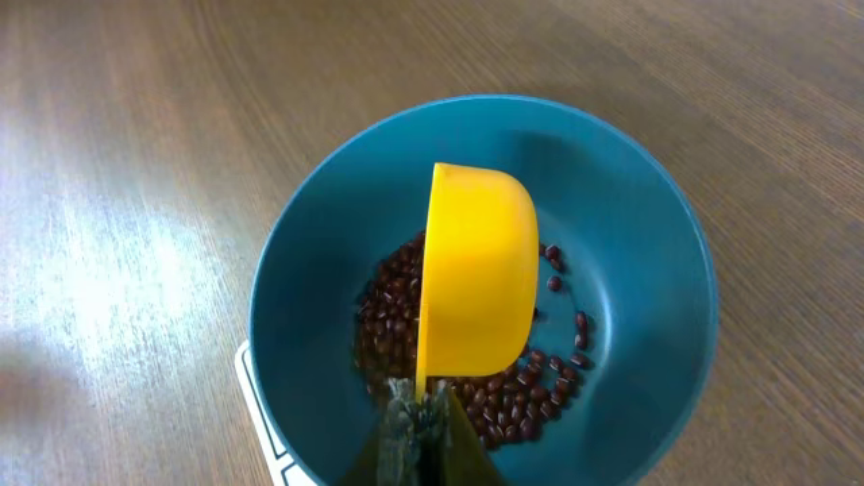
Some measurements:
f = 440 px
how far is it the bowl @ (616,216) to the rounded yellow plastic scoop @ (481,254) 107mm
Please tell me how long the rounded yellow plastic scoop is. 53mm
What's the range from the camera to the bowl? 186mm
